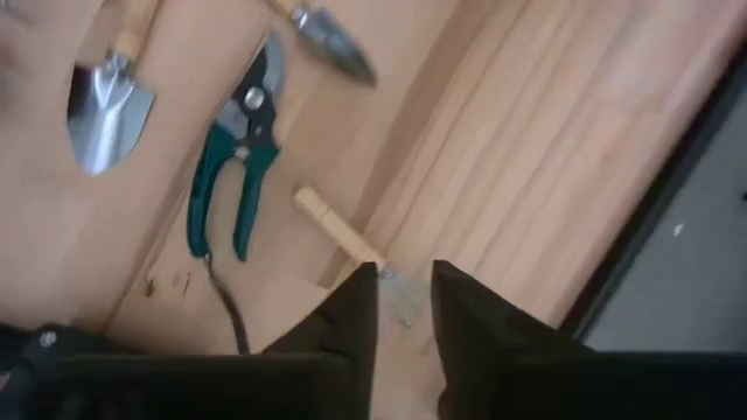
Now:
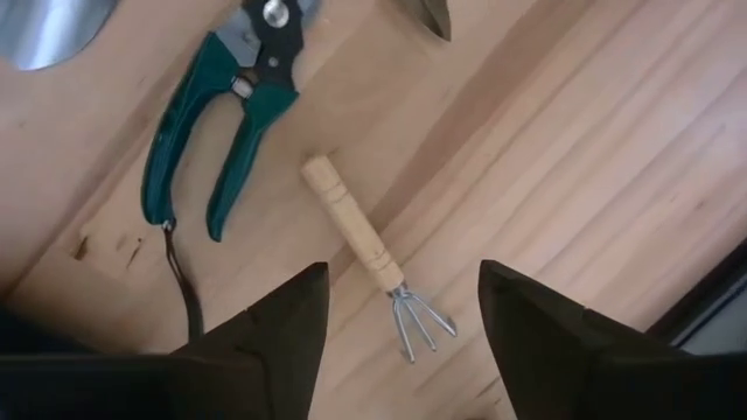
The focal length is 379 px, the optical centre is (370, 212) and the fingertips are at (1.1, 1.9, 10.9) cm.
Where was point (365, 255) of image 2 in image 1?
[353, 251]
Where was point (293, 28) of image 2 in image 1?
[267, 105]
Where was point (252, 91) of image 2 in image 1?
[248, 153]
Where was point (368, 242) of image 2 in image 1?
[353, 242]
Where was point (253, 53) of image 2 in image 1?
[244, 127]
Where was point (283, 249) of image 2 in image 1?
[290, 260]
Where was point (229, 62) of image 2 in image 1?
[229, 138]
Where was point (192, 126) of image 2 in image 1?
[212, 186]
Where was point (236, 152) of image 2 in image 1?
[245, 197]
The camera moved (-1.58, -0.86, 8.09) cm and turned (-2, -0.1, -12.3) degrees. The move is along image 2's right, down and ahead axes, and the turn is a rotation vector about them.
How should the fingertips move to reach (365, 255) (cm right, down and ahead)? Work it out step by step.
Match in image 1: (353, 251)
Lens distortion: small
With the camera's turn undone = (353, 251) rotated by (2, 0.1, 12.3) degrees = (347, 233)
Shift in y = 233 − 255 = -22 px
Pixels from centre = 233 − 212 = 21 px
Depth = (focal length × move down − pixels from centre × move ahead) ÷ shift = (379 × (-0.86) − 21 × 8.09) ÷ (-22) = (-325.94 − 169.89) ÷ (-22) = -495.83 ÷ (-22) = 22.5 cm
Right of the camera = (x − centre x) × depth ÷ focal length = (365 − 370) × 22.5 ÷ 379 = -0.3 cm
Down from the camera = (y − centre y) × depth ÷ focal length = (255 − 212) × 22.5 ÷ 379 = 2.6 cm
Offset = (right, down, depth) − fingertips = (-0.3, 2.6, 22.5) − (1.1, 1.9, 10.9) = (-1.4, 0.7, 11.6) cm
Between the fingers? no
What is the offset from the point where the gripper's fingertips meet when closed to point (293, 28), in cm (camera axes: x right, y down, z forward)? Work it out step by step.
Match in image 1: (267, 105)
Lens distortion: small
With the camera's turn undone = (267, 105) rotated by (2, 0.1, 12.3) degrees = (293, 71)
Shift in y = 71 − 28 = 43 px
Pixels from centre = 71 − 212 = -141 px
Depth = (focal length × move down − pixels from centre × move ahead) ÷ shift = (379 × (-0.86) − (-141) × 8.09) ÷ 43 = (-325.94 − (-1140.69)) ÷ 43 = 814.75 ÷ 43 = 18.9 cm
Right of the camera = (x − centre x) × depth ÷ focal length = (293 − 370) × 18.9 ÷ 379 = -3.8 cm
Down from the camera = (y − centre y) × depth ÷ focal length = (28 − 212) × 18.9 ÷ 379 = -9.2 cm
Offset = (right, down, depth) − fingertips = (-3.8, -9.2, 18.9) − (1.1, 1.9, 10.9) = (-4.9, -11.1, 8.0) cm
Between the fingers? no
